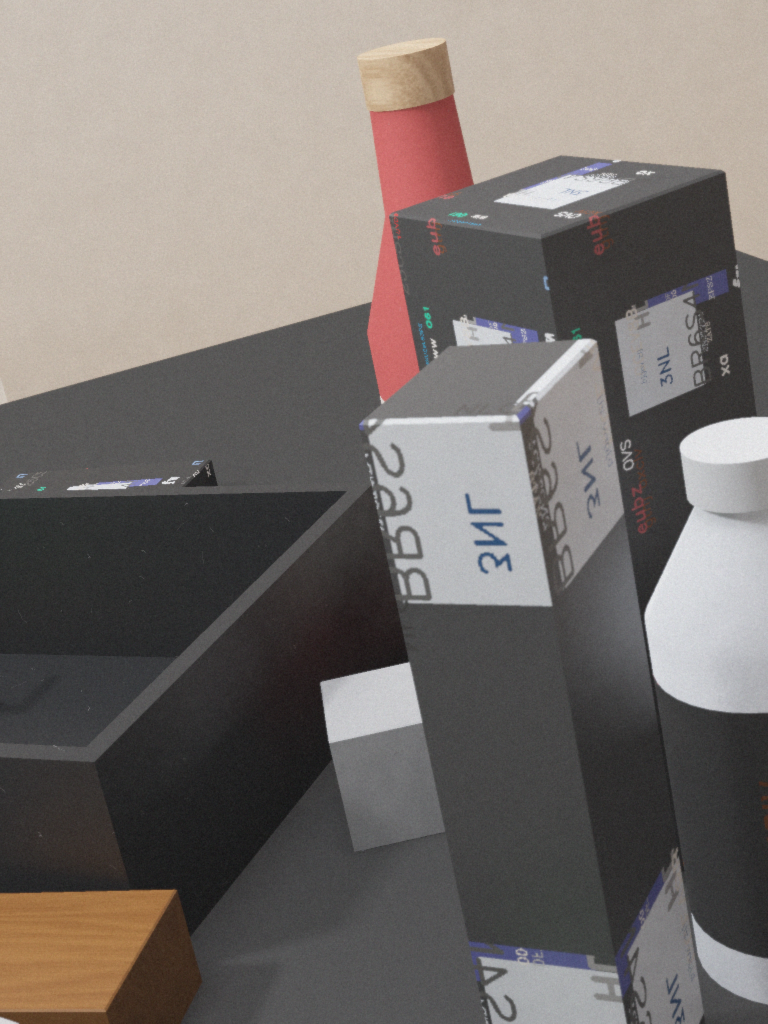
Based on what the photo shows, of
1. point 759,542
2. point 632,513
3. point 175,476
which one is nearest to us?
point 759,542

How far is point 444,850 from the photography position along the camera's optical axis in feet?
1.927

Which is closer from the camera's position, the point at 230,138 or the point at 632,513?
the point at 632,513

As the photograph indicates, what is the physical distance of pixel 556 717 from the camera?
1.282 ft

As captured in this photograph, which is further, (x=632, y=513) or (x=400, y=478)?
(x=632, y=513)

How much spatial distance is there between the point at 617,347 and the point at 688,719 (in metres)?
0.101

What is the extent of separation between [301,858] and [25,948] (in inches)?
4.28

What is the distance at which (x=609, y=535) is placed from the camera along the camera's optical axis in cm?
40.9

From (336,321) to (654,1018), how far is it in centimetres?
80.0

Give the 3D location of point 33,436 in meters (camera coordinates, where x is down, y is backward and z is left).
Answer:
(-0.044, -1.088, 0.206)

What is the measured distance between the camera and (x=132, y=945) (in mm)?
512

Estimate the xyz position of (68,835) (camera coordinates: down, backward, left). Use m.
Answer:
(0.095, -0.542, 0.092)

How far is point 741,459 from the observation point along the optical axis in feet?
1.460

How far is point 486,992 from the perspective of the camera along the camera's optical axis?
432 mm

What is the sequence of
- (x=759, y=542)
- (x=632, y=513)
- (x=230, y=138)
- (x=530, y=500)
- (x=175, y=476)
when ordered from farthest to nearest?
(x=230, y=138), (x=175, y=476), (x=632, y=513), (x=759, y=542), (x=530, y=500)

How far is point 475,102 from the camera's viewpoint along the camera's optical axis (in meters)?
3.937

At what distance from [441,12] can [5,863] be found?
3.497 meters

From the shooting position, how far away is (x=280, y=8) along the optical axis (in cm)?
373.6

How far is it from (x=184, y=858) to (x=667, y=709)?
0.173 m

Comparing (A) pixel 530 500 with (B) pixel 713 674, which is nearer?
(A) pixel 530 500

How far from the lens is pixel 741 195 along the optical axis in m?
4.221

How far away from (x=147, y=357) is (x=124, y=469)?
2.954 meters

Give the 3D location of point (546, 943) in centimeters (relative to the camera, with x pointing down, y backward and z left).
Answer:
(9.7, -41.8, -3.7)
